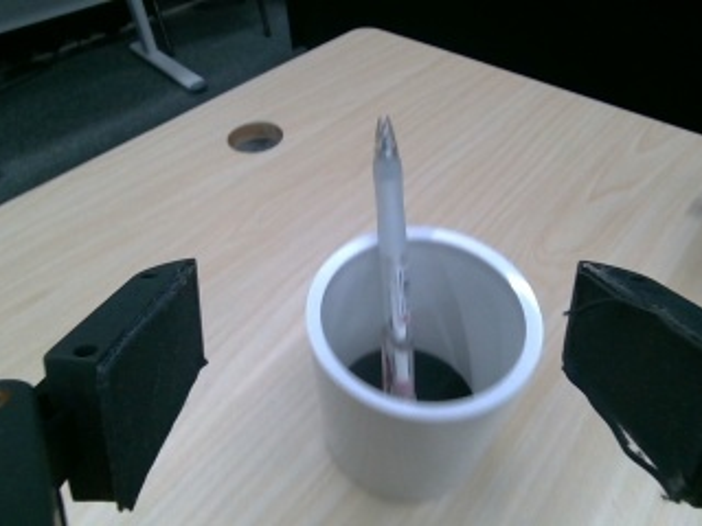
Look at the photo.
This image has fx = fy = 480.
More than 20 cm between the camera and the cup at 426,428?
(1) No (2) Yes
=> 1
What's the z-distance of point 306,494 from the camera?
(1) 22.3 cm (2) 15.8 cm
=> 1
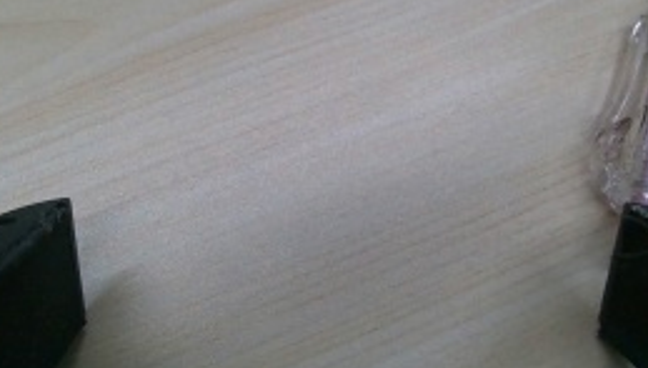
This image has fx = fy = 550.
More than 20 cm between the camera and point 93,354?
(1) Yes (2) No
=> 2
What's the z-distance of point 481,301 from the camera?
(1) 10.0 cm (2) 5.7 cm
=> 1
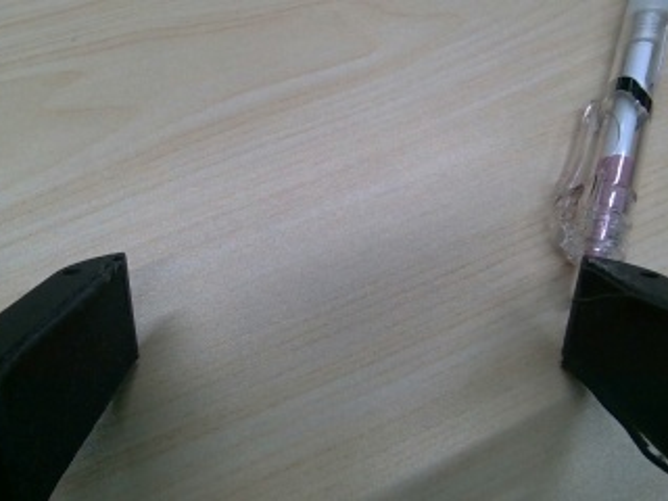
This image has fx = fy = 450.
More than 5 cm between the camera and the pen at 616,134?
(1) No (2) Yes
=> 2
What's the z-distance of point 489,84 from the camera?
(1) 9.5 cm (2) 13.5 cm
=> 2
